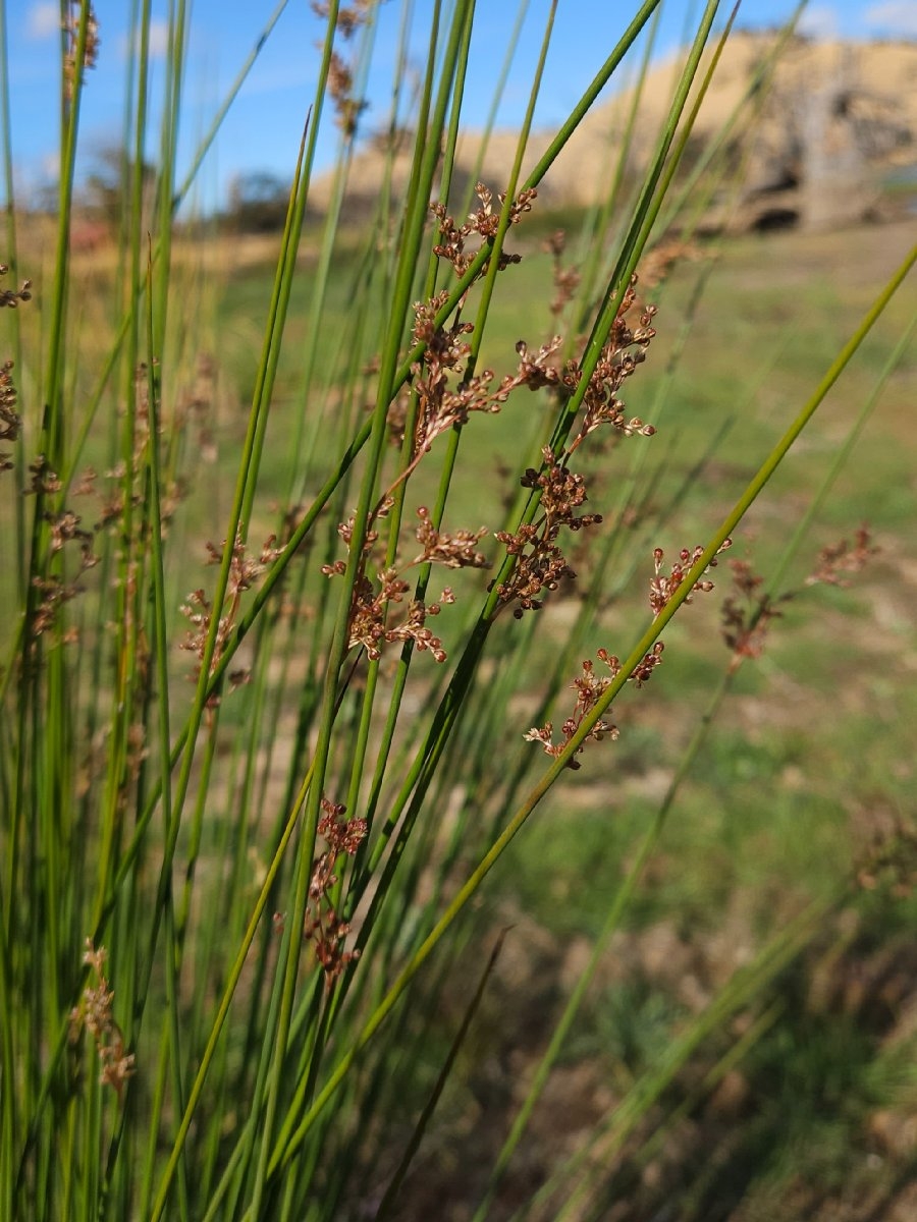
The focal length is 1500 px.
<question>I need the length of the brown flower cluster at column 323, row 888. Give it in centimeters. Roughly is fine.</question>
<answer>It's about 4 cm long.</answer>
<question>how far away is the brown flower cluster at column 323, row 888 from the camera in this shot
Give it in centimeters. Roughly is fine.</question>
<answer>Depth: 37 cm.</answer>
